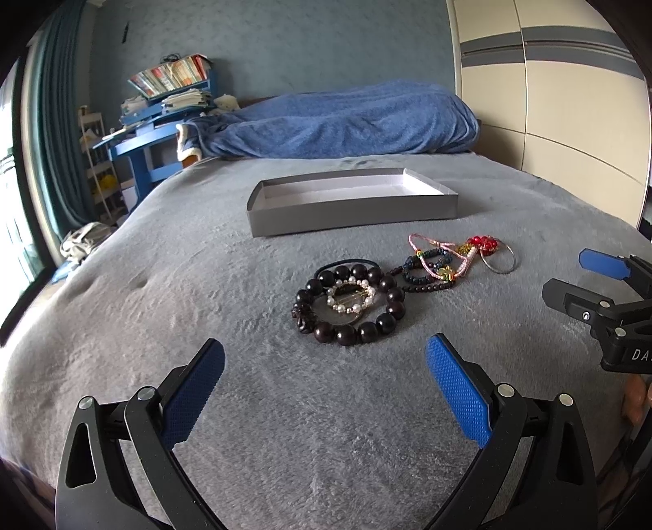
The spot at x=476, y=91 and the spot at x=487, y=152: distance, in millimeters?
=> It's about 524 millimeters.
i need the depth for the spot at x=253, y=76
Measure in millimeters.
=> The camera is 1345 millimeters from the spot at x=253, y=76.
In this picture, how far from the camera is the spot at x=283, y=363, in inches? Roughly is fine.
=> Depth: 6 inches.
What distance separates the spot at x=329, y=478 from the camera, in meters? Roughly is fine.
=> 0.09 meters.
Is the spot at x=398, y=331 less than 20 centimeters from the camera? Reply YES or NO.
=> YES
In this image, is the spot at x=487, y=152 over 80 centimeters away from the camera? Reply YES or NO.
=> YES
